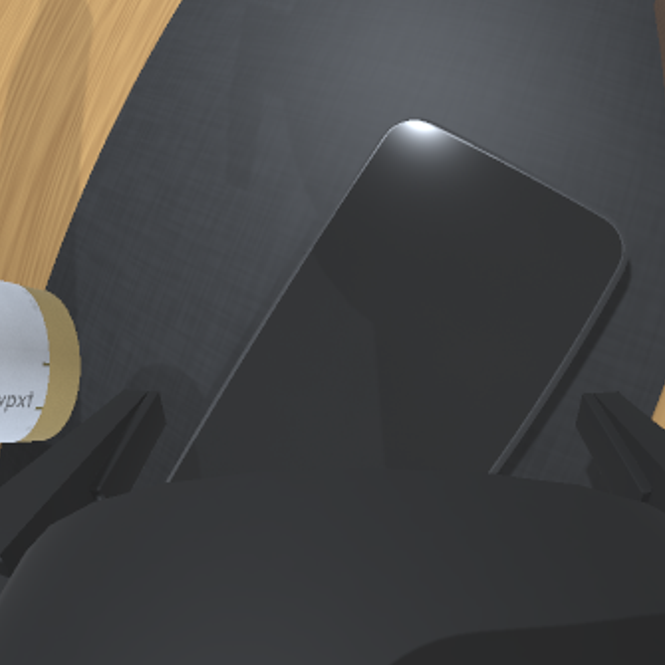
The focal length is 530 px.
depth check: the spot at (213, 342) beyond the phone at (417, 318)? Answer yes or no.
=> Yes.
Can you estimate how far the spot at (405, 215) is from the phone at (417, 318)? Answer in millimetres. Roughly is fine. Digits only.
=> 27
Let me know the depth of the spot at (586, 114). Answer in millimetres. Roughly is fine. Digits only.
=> 122
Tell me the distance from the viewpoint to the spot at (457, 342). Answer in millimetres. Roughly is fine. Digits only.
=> 124
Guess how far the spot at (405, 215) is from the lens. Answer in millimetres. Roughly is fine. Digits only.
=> 130
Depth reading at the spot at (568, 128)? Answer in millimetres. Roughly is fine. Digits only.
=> 124
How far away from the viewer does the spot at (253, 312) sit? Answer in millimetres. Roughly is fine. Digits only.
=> 153
